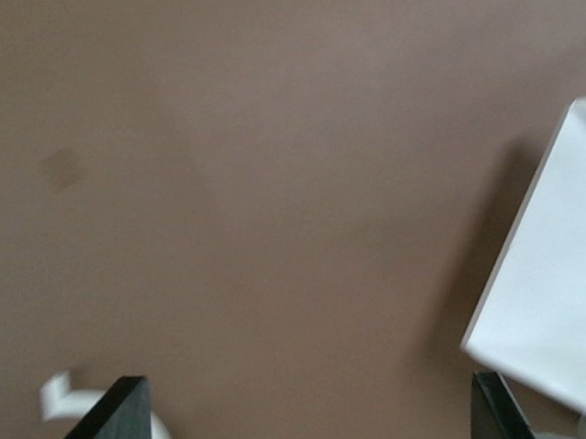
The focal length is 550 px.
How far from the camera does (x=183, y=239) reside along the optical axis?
0.489 m

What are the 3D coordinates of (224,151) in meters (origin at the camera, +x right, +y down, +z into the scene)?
(-0.061, -0.062, 0.496)

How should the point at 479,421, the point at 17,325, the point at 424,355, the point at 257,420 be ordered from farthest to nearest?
the point at 424,355
the point at 257,420
the point at 17,325
the point at 479,421

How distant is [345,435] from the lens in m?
0.518

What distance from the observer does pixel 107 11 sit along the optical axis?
1.561 ft

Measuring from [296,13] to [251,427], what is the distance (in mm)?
382

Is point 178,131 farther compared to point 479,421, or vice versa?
point 178,131

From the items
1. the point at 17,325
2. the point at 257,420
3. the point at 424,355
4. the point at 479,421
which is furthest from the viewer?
the point at 424,355

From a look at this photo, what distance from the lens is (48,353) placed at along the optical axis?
0.468 metres

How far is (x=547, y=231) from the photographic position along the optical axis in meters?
0.502

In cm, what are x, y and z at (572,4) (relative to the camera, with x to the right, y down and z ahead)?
(31.7, -24.4, 57.4)

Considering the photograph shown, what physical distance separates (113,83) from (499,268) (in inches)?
14.88

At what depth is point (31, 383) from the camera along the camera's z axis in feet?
1.528

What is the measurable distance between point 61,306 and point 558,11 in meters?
0.581

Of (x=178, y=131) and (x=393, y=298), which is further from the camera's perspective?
(x=393, y=298)

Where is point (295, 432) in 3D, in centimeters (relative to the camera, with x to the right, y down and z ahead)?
(0.3, 19.2, 50.9)

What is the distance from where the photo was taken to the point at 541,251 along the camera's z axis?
502 millimetres

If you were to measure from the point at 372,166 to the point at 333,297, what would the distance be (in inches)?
5.13

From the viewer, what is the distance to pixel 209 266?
1.620 ft

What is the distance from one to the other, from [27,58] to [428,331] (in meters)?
0.435

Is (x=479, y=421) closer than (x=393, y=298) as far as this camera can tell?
Yes

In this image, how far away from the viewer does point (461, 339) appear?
0.543 meters

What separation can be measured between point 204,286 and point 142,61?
204 mm
